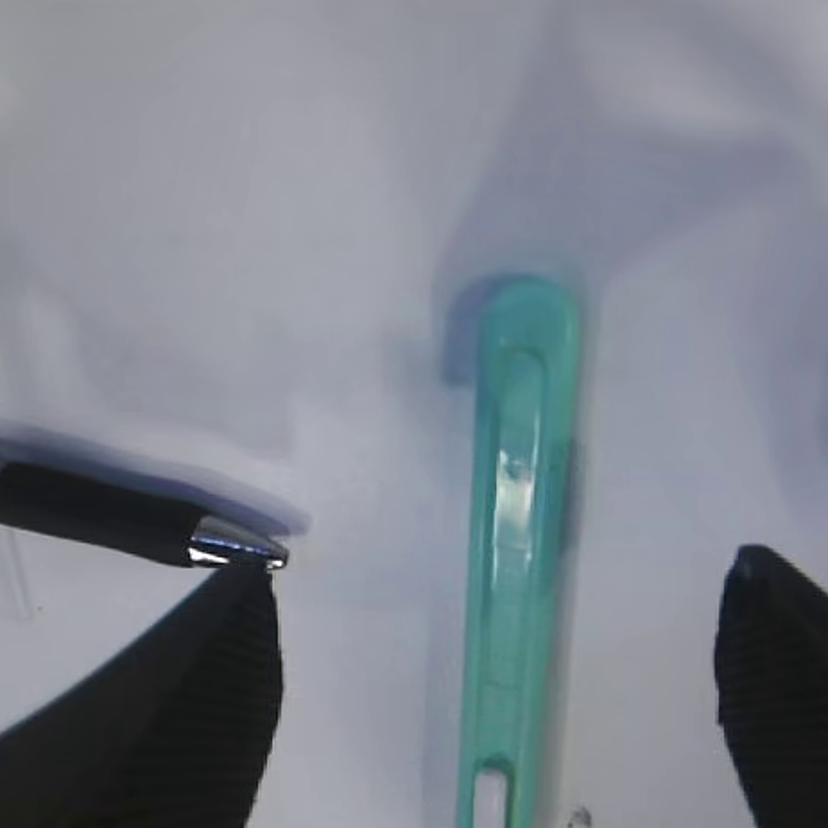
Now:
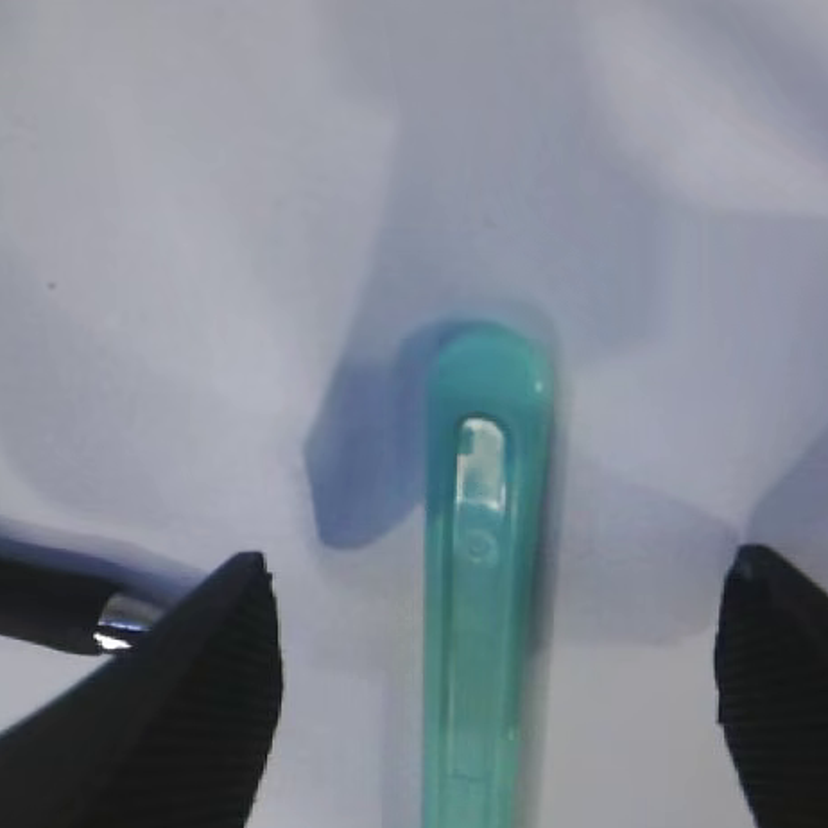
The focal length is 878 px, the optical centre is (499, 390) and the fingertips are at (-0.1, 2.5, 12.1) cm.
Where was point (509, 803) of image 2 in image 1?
[539, 709]
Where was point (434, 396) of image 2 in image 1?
[484, 341]
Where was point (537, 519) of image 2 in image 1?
[568, 441]
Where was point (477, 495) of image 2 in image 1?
[518, 426]
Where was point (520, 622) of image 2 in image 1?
[552, 534]
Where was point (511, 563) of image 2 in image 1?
[545, 482]
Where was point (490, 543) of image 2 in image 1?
[527, 469]
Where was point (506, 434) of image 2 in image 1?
[543, 369]
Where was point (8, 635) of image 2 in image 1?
[113, 548]
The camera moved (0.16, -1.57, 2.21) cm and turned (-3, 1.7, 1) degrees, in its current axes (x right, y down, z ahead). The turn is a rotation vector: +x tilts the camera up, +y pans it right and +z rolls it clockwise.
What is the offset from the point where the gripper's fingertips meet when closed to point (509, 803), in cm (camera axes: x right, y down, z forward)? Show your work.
In image 1: (539, 709)
Lens distortion: small
Corrected for the turn = (539, 709) rotated by (3, -1.7, -1) degrees = (518, 657)
Shift in y = 657 - 803 = -146 px
Pixels from centre = 657 - 390 = 267 px
Depth = (focal length × move down - pixels from centre × move ahead) / shift = (878 × (-1.57) - 267 × 2.21) / (-146) = (-1378.46 - 590.07) / (-146) = -1968.53 / (-146) = 13.5 cm
Right of the camera = (x - centre x) × depth / focal length = (509 - 499) × 13.5 / 878 = 0.2 cm
Down from the camera = (y - centre y) × depth / focal length = (803 - 390) × 13.5 / 878 = 6.4 cm
From the fingertips = (right, down, depth) - fingertips = (0.2, 6.4, 13.5) - (-0.1, 2.5, 12.1) = (0.3, 3.9, 1.4) cm
Between the fingers? no
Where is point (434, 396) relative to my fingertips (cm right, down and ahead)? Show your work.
In image 1: (484, 341)
Lens distortion: small
Corrected for the turn = (484, 341) rotated by (3, -1.7, -1) degrees = (457, 295)
Shift in y = 295 - 396 = -101 px
Pixels from centre = 295 - 390 = -95 px
Depth = (focal length × move down - pixels from centre × move ahead) / shift = (878 × (-1.57) - (-95) × 2.21) / (-101) = (-1378.46 - (-209.95)) / (-101) = -1168.51 / (-101) = 11.6 cm
Right of the camera = (x - centre x) × depth / focal length = (434 - 499) × 11.6 / 878 = -0.9 cm
Down from the camera = (y - centre y) × depth / focal length = (396 - 390) × 11.6 / 878 = 0.1 cm
From the fingertips = (right, down, depth) - fingertips = (-0.9, 0.1, 11.6) - (-0.1, 2.5, 12.1) = (-0.8, -2.4, -0.5) cm
Between the fingers? no
